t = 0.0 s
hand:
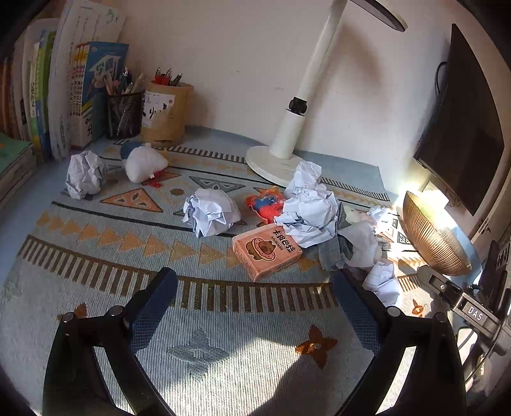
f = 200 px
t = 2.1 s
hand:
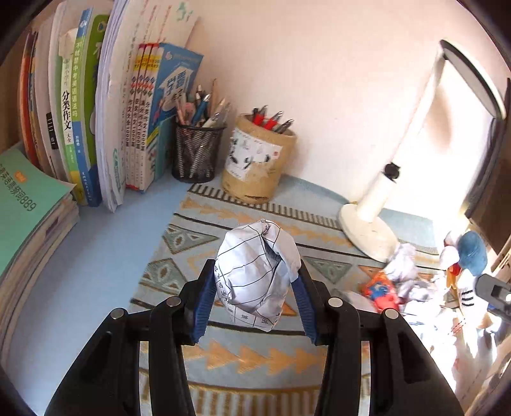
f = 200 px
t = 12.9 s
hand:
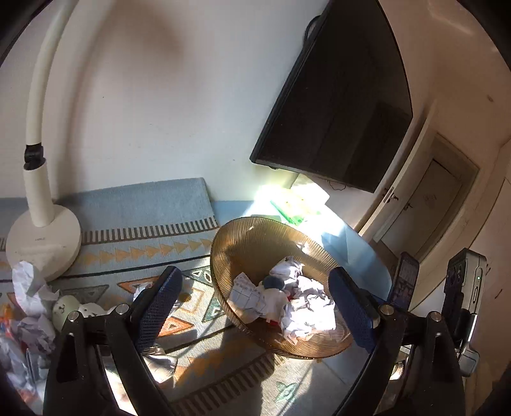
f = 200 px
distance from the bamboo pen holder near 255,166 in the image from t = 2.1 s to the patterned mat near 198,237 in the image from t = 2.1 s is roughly 0.128 metres
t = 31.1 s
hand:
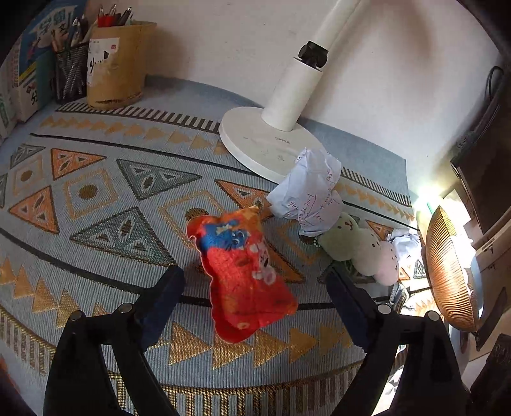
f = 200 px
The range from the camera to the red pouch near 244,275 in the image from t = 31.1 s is 0.111 metres.
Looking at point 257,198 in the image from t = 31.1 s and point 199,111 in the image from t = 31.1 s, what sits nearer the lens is point 257,198 in the image from t = 31.1 s.
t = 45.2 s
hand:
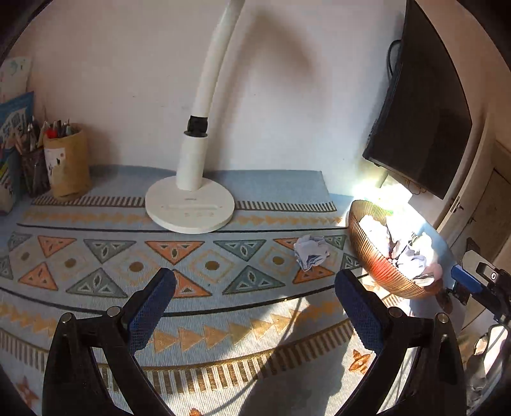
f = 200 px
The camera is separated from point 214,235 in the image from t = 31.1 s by 0.118 metres.
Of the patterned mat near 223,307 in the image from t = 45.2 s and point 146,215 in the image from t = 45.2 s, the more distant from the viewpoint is point 146,215 in the image from t = 45.2 s.
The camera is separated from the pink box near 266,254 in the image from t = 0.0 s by 0.180 metres.
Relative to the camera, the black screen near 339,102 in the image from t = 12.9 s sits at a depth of 0.355 metres.
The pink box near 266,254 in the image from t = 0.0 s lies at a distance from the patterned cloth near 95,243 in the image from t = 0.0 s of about 0.173 metres.
